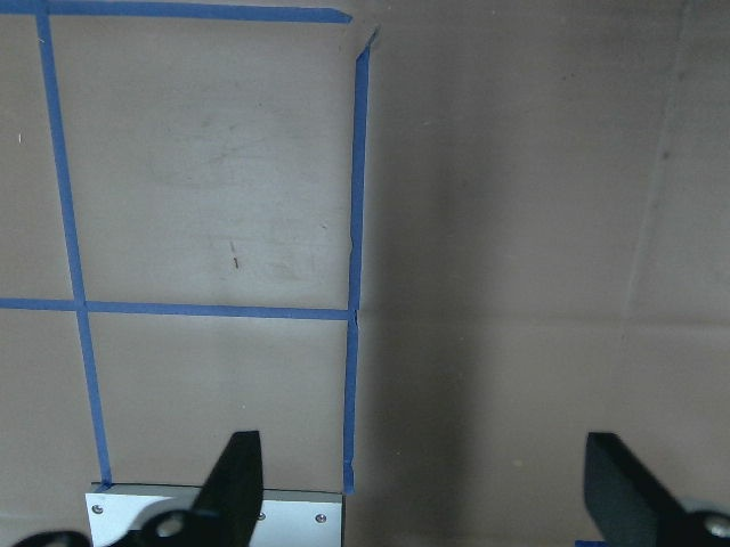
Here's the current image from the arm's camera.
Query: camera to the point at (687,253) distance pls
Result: The depth is 0.450 meters.
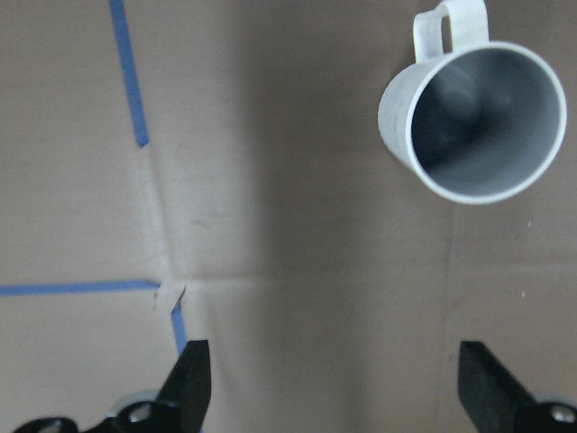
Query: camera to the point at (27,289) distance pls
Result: The depth is 0.370 meters.
